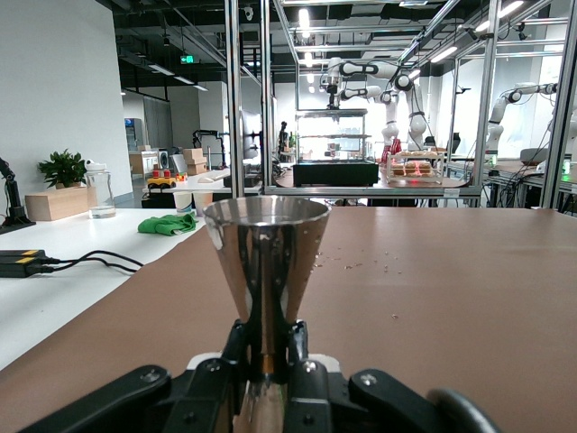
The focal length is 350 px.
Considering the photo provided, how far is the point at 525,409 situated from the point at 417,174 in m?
1.93

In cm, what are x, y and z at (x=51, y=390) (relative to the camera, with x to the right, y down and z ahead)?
(-25.2, 17.8, 36.4)

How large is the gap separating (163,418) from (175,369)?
0.32 meters

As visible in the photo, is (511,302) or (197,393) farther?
(511,302)

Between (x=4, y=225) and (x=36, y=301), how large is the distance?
27.85 inches

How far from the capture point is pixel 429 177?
6.864ft

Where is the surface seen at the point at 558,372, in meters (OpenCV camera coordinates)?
(0.296, 0.168, 0.384)

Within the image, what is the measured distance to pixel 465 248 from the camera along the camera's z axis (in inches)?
32.71

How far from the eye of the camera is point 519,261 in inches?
28.89

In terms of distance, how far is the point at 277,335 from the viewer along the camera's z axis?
135 mm

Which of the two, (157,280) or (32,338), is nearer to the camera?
(32,338)

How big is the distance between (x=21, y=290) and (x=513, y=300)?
2.818ft

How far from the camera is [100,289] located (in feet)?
2.10

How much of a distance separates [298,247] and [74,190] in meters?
1.47

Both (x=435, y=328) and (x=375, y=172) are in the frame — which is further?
(x=375, y=172)

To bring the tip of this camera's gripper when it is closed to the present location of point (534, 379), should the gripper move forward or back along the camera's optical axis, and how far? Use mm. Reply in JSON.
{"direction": "forward", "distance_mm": 209}

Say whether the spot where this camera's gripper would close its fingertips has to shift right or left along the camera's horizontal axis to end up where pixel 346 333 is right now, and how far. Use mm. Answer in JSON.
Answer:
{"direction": "right", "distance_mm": 85}

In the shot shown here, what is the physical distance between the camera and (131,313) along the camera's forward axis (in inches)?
20.78

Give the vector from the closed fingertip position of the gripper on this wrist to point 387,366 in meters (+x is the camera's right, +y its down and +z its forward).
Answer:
(0.120, 0.105, 0.233)

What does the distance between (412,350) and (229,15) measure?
1.28 m

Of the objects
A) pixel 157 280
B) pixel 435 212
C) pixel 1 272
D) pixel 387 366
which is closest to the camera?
pixel 387 366

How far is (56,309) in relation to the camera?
0.56m

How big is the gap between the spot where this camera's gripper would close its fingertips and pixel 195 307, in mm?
416

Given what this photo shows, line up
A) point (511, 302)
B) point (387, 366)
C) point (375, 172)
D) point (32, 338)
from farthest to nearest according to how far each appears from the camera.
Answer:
point (375, 172)
point (511, 302)
point (32, 338)
point (387, 366)

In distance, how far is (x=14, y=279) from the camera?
69.7 centimetres

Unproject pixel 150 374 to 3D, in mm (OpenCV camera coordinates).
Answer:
(-45, 49, 110)

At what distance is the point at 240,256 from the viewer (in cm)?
12.0
